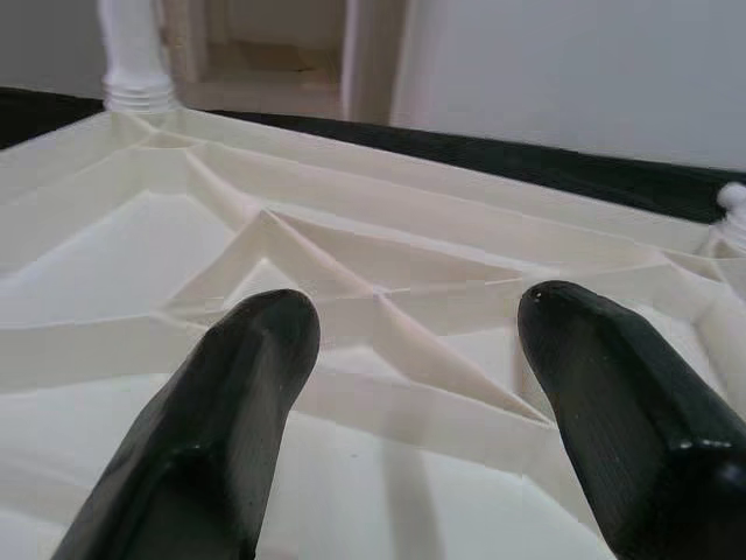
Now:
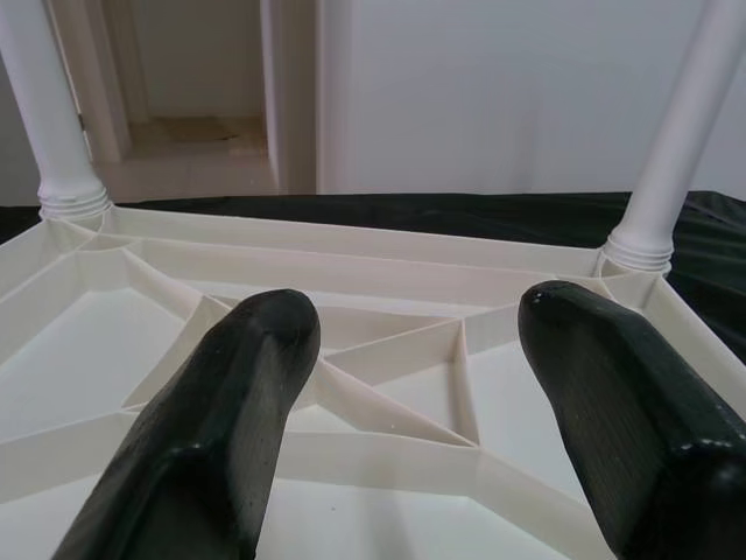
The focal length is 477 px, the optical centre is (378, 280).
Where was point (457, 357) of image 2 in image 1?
hidden
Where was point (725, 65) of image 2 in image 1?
out of view
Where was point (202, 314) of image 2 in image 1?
[256, 229]
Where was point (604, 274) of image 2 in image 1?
[715, 255]
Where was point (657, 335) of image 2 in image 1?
on the gripper
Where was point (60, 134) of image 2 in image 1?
[133, 17]
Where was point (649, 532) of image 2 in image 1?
on the gripper
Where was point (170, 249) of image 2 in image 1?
[233, 157]
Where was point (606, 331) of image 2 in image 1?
on the gripper
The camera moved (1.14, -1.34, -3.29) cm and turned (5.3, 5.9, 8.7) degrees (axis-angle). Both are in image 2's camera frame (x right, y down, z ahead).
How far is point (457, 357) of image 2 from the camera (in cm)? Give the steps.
In image 1: hidden, so can't triangulate
Depth by eye ≈ 28.3 cm
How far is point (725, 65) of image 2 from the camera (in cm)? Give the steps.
In image 1: out of view, so can't triangulate
Depth by eye ≈ 30.9 cm
